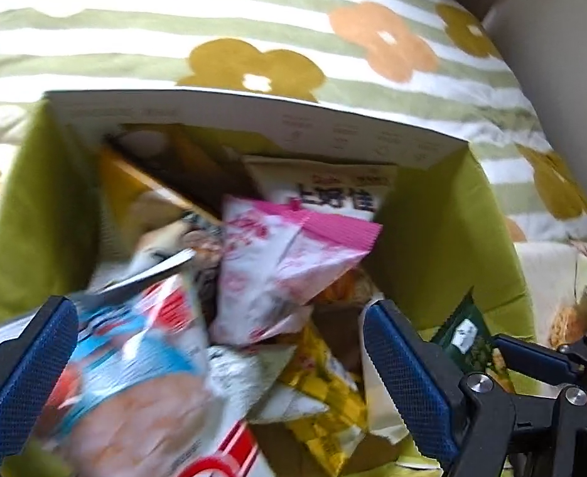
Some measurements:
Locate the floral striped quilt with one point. column 96, row 20
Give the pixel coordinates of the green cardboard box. column 21, row 221
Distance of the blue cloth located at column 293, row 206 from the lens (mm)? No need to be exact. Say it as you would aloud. not in the image
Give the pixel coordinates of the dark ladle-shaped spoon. no dark ladle-shaped spoon in this image
